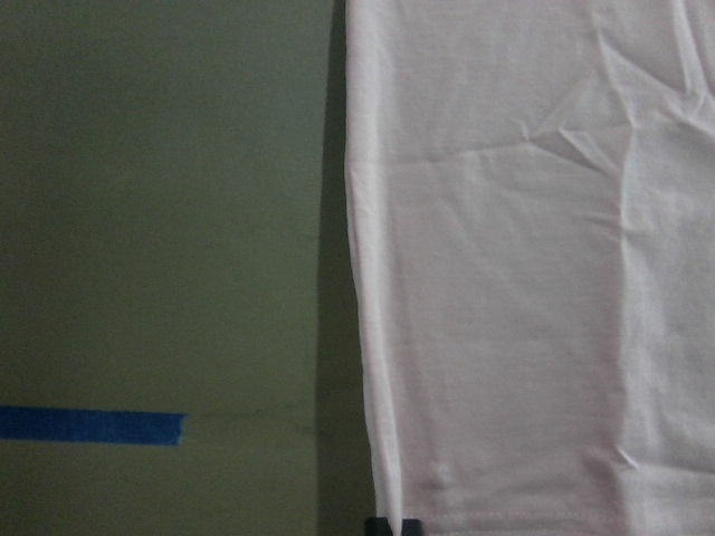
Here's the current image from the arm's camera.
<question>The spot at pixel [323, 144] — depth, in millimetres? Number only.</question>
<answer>175</answer>
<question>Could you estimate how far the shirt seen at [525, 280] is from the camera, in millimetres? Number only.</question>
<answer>181</answer>
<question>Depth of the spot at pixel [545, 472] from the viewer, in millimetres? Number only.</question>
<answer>181</answer>
